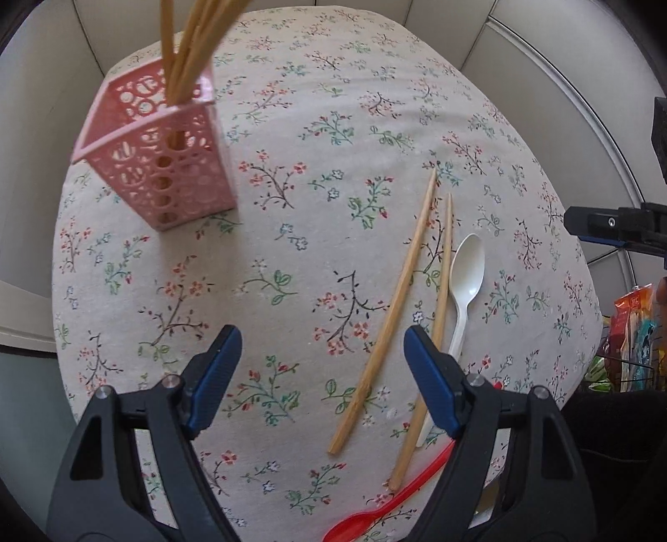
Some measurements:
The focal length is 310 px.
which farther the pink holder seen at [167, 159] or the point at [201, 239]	The point at [201, 239]
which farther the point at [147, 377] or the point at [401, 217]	The point at [401, 217]
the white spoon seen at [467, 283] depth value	169 millimetres
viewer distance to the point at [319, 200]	181 millimetres
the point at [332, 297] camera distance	162 millimetres
